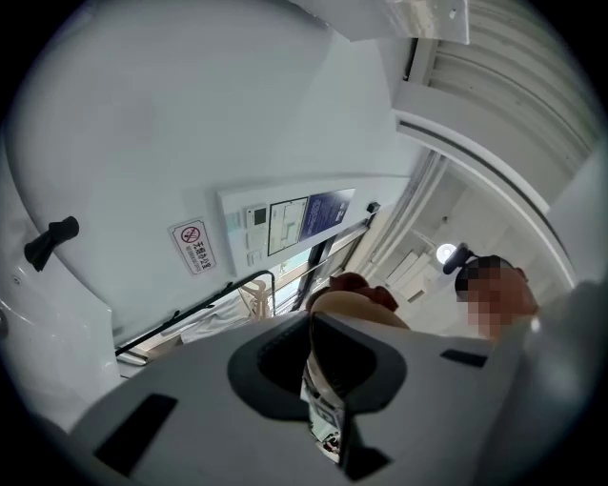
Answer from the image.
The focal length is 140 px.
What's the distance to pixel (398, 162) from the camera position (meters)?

1.352

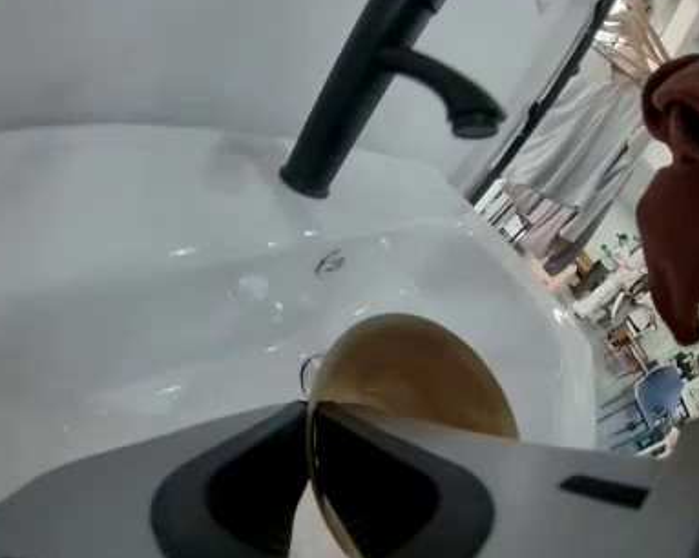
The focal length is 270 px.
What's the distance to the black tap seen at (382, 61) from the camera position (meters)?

0.143

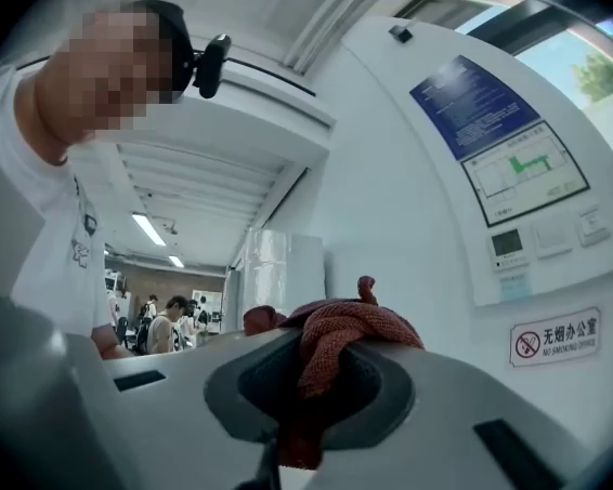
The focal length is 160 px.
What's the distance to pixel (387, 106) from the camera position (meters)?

0.649

